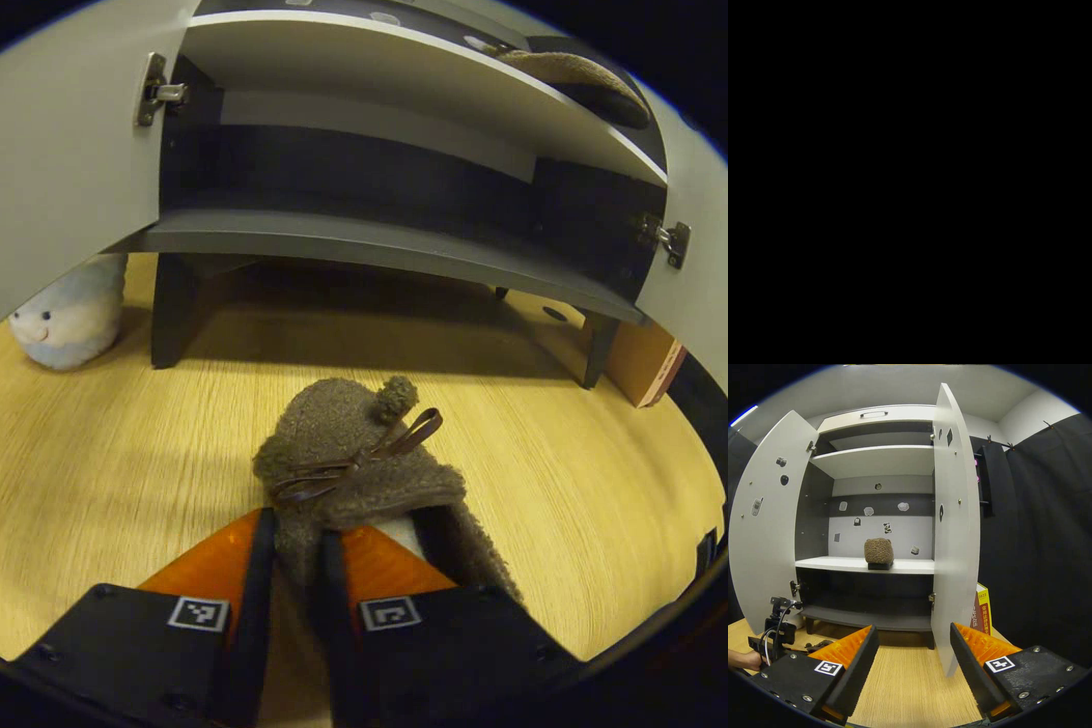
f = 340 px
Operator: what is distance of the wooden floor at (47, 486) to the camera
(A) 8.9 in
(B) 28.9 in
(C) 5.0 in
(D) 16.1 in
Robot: C
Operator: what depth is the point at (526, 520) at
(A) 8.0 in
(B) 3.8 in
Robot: A
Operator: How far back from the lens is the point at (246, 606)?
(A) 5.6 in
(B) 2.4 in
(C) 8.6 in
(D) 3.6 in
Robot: B
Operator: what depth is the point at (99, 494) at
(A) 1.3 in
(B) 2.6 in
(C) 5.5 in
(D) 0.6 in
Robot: C
